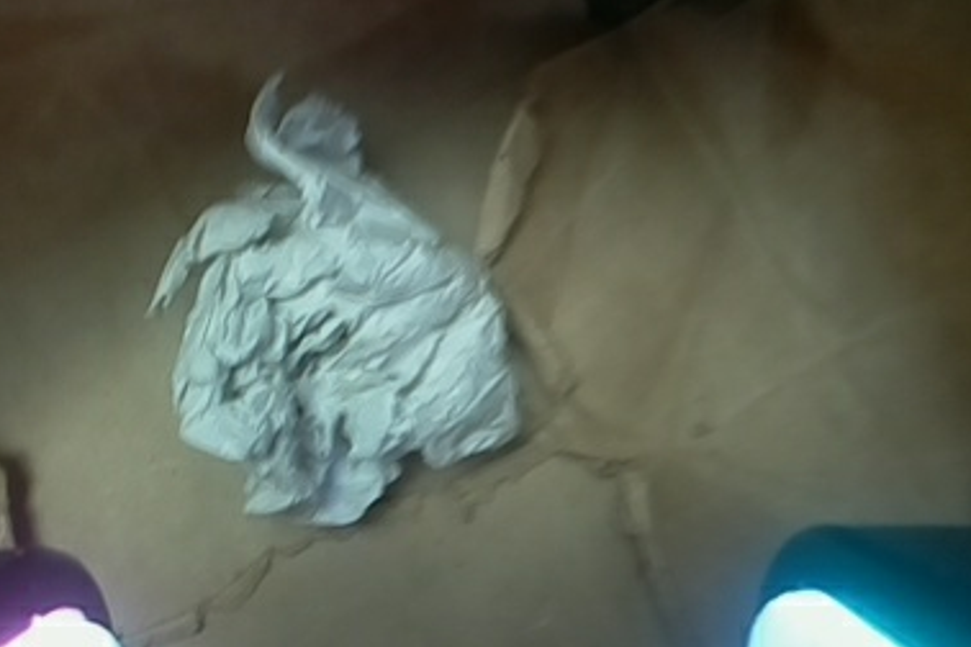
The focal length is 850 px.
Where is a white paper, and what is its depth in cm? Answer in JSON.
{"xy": [337, 337], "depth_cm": 13.4}
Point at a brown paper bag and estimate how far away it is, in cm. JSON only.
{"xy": [864, 247], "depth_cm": 15.2}
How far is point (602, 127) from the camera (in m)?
0.158
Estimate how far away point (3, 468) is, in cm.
15.3
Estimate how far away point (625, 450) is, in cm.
15.5
